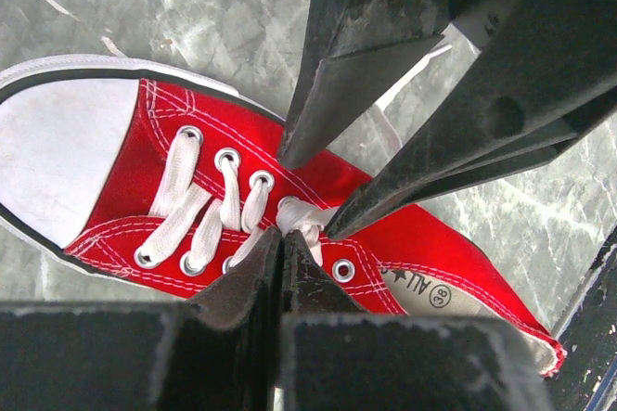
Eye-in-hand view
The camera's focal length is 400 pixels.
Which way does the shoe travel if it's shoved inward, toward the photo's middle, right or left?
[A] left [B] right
B

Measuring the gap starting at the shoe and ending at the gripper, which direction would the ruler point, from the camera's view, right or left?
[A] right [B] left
A

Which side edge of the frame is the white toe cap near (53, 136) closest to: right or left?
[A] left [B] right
A

